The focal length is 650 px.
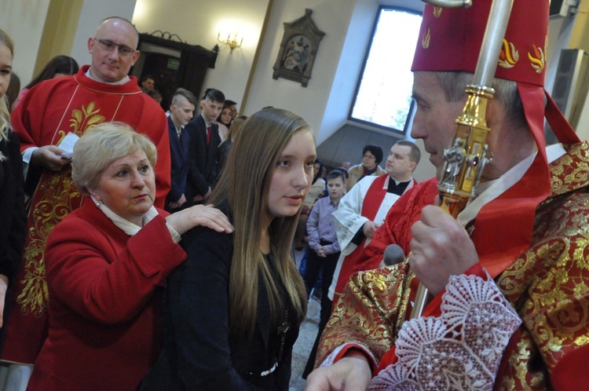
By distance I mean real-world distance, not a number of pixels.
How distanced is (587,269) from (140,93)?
3018 millimetres

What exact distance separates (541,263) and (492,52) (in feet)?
1.41

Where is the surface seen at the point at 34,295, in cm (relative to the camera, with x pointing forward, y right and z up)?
(296, -119, -46)

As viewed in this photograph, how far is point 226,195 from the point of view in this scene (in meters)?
2.05

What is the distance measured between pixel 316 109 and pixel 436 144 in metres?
12.3

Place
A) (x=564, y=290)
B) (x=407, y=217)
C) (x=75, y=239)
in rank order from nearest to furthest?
1. (x=564, y=290)
2. (x=75, y=239)
3. (x=407, y=217)

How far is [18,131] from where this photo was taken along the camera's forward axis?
346cm

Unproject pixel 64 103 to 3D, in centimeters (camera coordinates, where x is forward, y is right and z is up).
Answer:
(356, -127, 51)

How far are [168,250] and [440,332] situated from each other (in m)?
0.93

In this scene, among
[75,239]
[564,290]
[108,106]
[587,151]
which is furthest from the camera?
[108,106]

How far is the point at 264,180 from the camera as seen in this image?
1990 mm

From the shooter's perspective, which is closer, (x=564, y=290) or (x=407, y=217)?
(x=564, y=290)

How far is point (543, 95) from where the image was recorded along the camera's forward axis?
1.49 m

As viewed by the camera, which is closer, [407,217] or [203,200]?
[407,217]

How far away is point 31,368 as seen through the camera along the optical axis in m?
2.78

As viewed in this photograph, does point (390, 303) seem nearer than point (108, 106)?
Yes

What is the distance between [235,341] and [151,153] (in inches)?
43.7

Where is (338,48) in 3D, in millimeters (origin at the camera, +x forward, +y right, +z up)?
(13516, 930, 3085)

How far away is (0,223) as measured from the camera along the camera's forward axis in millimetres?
2582

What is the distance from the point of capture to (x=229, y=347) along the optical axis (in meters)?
1.87

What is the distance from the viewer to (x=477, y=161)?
49.4 inches

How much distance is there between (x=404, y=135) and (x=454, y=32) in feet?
42.8

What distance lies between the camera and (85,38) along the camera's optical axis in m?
5.75
